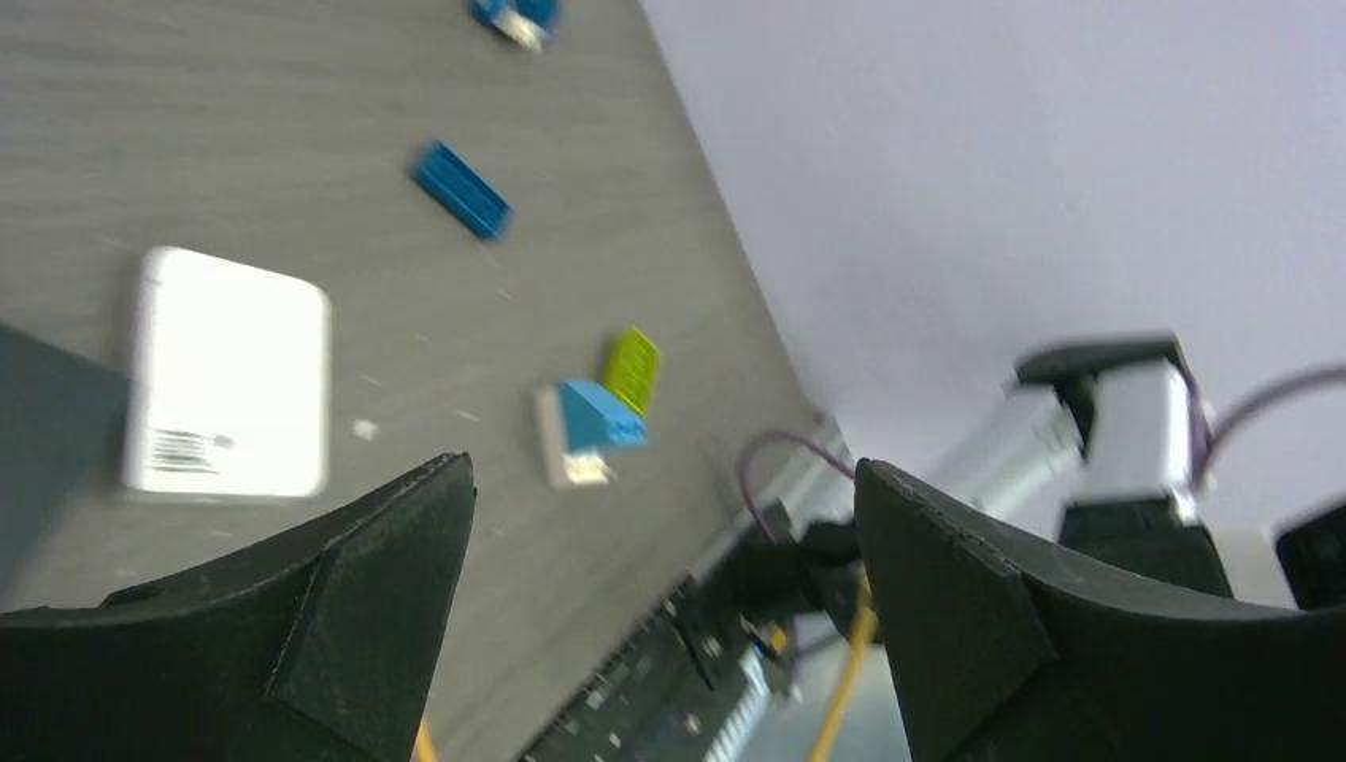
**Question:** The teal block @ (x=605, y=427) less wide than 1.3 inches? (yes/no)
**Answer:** No

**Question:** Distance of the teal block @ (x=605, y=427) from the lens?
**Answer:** I'd estimate 415 millimeters.

